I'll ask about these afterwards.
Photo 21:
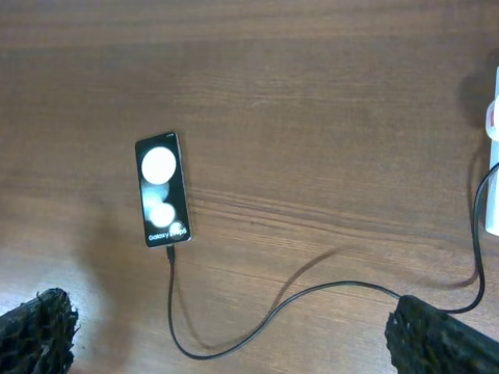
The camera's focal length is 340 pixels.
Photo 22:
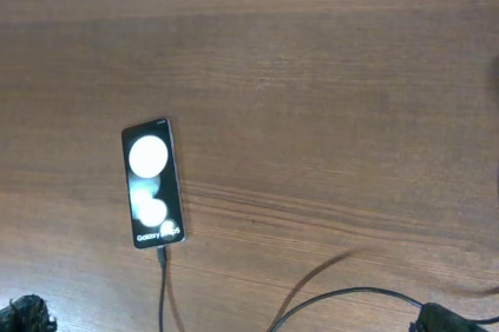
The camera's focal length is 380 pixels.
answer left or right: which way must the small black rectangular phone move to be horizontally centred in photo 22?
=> right
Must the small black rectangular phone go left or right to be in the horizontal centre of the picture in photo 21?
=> right
